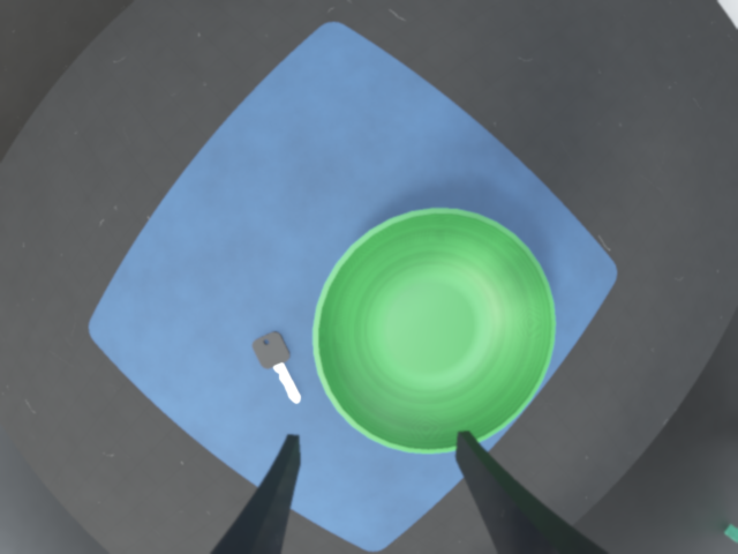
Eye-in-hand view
[request] What's the camera depth reading for the point at (547, 386)? A rough figure will do. Tell me briefly.
[reply] I'd say 25cm.
[request] Where along the depth axis is the key located at (276, 359), counting from the camera? A rough figure will do. Tell me briefly.
[reply] Close to 24cm.
[request] Camera distance of the bowl located at (434, 330)? A rough figure will do. Tell me briefly.
[reply] That's 24cm.
[request] The point at (354, 315): more than 50cm from the lens or not?
[reply] nope
